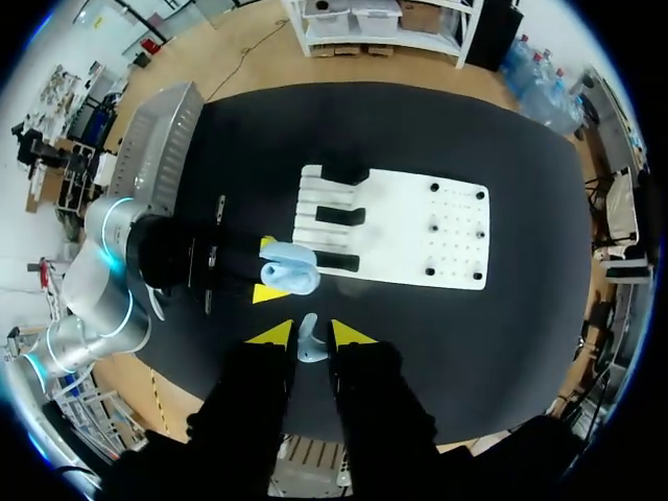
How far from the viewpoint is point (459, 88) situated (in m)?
0.969

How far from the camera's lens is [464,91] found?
0.960 m

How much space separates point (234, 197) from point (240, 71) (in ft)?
5.610

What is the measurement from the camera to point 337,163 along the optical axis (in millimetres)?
320

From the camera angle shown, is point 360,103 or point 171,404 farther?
point 171,404

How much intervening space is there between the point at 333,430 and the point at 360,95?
60.0cm

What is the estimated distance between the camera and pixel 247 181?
34.7 cm

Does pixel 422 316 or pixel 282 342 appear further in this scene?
pixel 422 316

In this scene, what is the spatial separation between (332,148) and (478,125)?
27.3cm

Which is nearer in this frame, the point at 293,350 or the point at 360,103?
the point at 293,350

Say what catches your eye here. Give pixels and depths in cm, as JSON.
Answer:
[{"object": "small pale earbud", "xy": [307, 340], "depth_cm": 10.3}]

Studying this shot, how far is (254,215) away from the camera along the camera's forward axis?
34.0cm

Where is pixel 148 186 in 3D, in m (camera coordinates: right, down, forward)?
(-0.439, -0.147, 0.425)

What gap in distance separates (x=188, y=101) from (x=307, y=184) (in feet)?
1.124

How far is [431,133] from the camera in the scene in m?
0.293

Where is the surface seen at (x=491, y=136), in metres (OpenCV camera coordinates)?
(0.302, -0.191, 0.269)

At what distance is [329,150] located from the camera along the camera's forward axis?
32.4 centimetres

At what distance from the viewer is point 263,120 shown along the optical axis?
353 millimetres
